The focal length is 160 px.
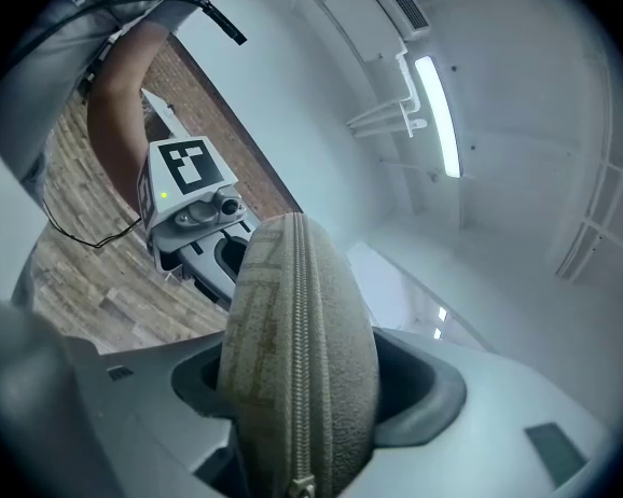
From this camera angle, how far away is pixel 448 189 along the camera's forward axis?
207.3 cm

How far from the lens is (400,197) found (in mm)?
3266

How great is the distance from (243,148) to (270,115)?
70.1 centimetres

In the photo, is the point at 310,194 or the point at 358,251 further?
the point at 358,251

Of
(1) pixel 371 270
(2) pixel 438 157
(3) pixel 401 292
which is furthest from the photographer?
(3) pixel 401 292

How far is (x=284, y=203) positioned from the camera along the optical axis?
303.7 centimetres

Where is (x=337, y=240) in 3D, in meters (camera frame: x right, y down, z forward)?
(0.595, -0.184, 3.634)

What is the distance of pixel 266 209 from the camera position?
2997mm

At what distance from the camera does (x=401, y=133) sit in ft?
7.012

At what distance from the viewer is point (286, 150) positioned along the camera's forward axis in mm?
2496

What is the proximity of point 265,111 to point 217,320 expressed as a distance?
3.162 m

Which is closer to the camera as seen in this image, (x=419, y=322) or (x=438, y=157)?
(x=438, y=157)

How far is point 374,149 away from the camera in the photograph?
2.834 m

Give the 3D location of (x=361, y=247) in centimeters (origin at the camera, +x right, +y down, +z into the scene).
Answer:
(115.6, -3.8, 365.7)

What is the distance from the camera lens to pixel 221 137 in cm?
217.3

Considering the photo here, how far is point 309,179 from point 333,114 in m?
1.260

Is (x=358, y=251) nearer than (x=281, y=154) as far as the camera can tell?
No

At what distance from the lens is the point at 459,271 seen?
1.963 m

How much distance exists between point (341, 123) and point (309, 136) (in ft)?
2.106

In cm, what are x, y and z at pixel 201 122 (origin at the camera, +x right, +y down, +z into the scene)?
(-181.8, -207.9, 194.1)

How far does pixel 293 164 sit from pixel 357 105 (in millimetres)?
1662

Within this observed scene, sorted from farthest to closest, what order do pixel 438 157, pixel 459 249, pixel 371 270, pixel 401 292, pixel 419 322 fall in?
pixel 419 322 → pixel 401 292 → pixel 371 270 → pixel 459 249 → pixel 438 157

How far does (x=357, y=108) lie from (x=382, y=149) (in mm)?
909
